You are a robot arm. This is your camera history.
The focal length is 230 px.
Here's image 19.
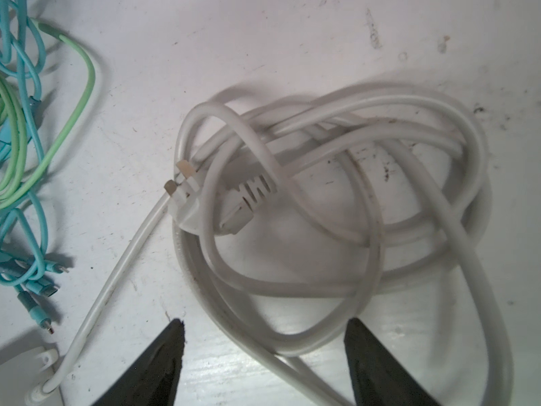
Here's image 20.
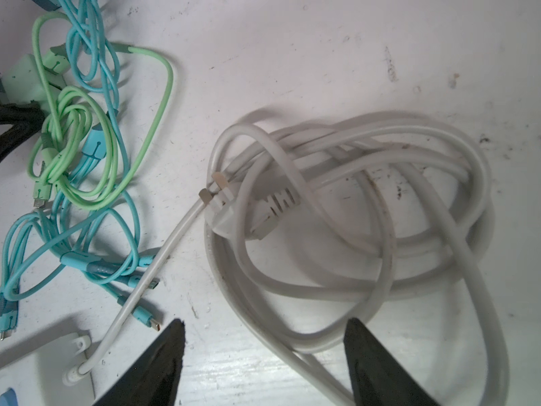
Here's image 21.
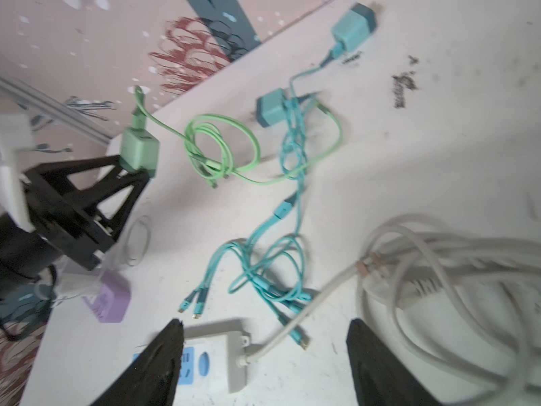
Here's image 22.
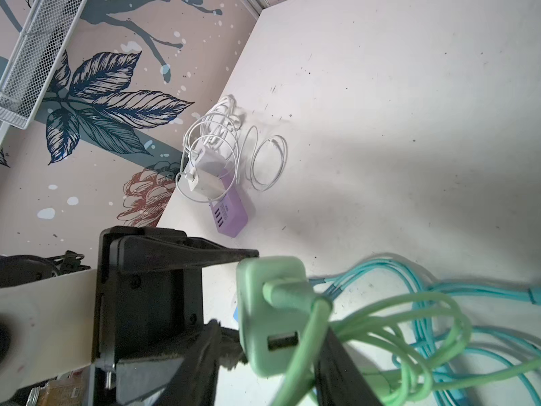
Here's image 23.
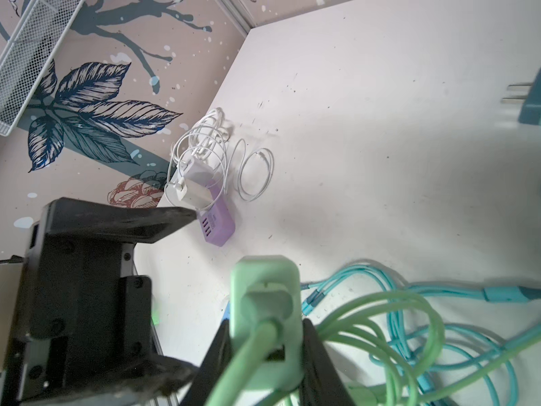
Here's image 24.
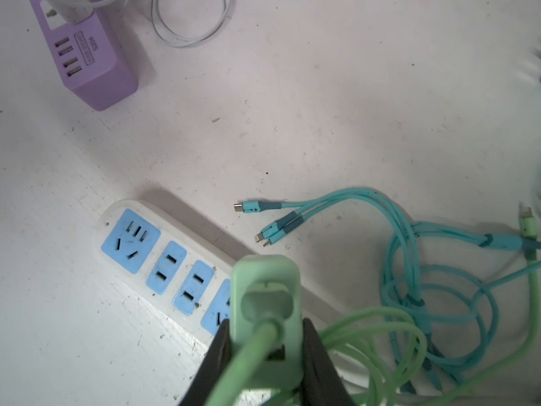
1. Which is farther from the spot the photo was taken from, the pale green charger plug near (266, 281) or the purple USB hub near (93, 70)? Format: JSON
{"value": "purple USB hub"}
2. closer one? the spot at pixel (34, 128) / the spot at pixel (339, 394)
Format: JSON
{"value": "spot at pixel (339, 394)"}
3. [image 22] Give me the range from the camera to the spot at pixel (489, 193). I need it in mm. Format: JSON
{"value_mm": 197}
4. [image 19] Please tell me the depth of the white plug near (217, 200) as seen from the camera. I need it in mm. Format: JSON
{"value_mm": 110}
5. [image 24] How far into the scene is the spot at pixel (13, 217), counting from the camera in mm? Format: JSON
{"value_mm": 201}
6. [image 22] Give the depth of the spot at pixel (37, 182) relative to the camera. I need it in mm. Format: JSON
{"value_mm": 536}
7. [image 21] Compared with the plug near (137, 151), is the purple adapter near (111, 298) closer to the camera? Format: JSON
{"value": false}
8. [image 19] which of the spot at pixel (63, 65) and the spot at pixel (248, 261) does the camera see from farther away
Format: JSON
{"value": "spot at pixel (63, 65)"}
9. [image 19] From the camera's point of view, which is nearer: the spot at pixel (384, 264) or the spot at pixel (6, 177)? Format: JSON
{"value": "spot at pixel (384, 264)"}
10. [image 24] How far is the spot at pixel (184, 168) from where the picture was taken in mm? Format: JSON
{"value_mm": 203}
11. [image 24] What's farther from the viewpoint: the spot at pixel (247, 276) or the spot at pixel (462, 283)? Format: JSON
{"value": "spot at pixel (462, 283)"}
